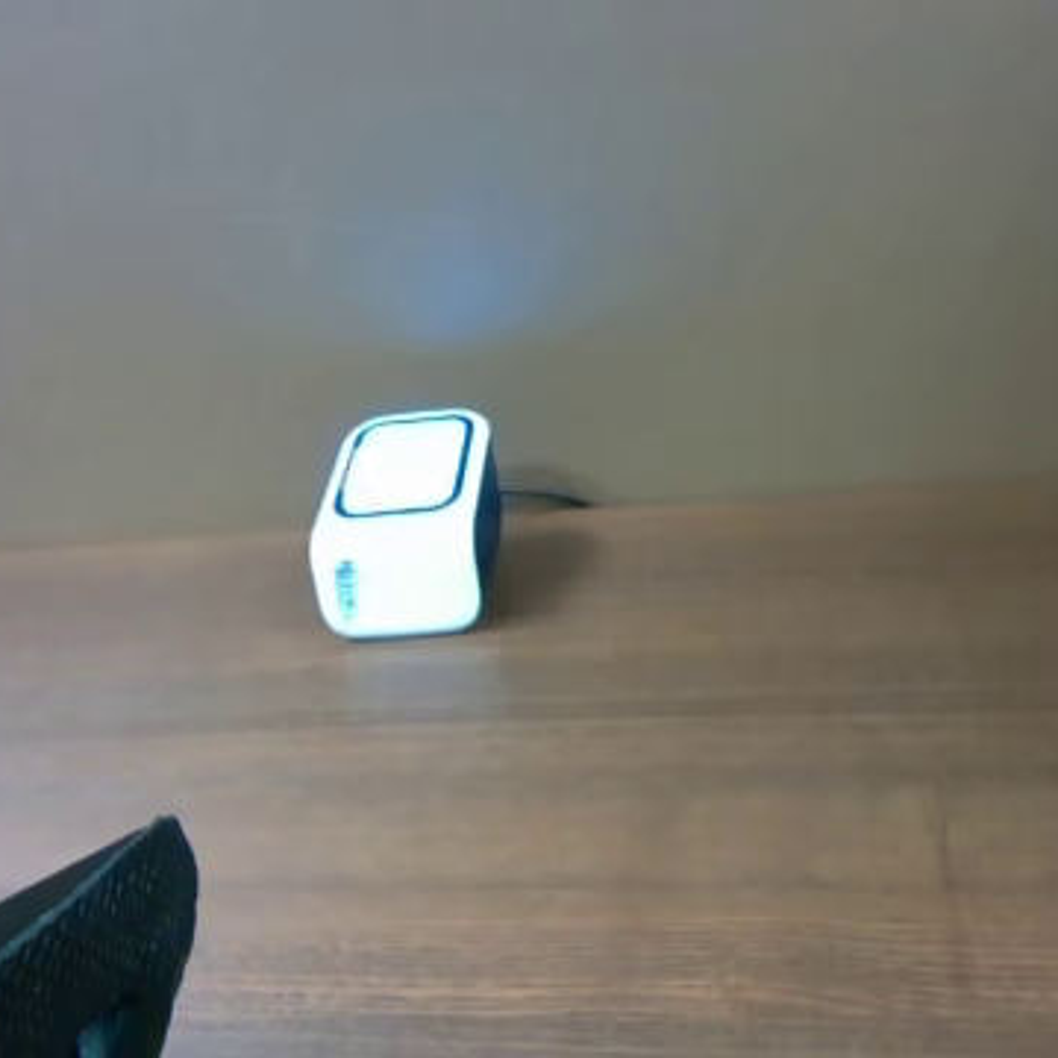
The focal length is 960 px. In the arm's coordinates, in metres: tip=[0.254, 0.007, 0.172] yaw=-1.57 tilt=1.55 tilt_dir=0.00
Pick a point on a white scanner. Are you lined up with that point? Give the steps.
White scanner: pixel (407, 524)
Where the gripper would land, going straight down: below the picture
Offset right in the picture ≈ -0.145 m
Offset up in the picture ≈ 0.380 m
Picture right, in the arm's axes = (cos(yaw), sin(yaw)) = (cos(-1.57), sin(-1.57)) = (0.001, -1.000)
Picture up, in the arm's axes = (-sin(yaw), cos(yaw)) = (1.000, 0.001)
Move = offset right × picture right + offset up × picture up = -0.145 × (0.001, -1.000) + 0.380 × (1.000, 0.001) = (0.380, 0.145) m
New position = tip + move = (0.254, 0.007) + (0.380, 0.145) = (0.634, 0.152) m
Length of the move = √(0.380² + 0.145²) = 0.407 m
Lined up (within 0.02 m)? 0.407 ≥ 0.02, so no
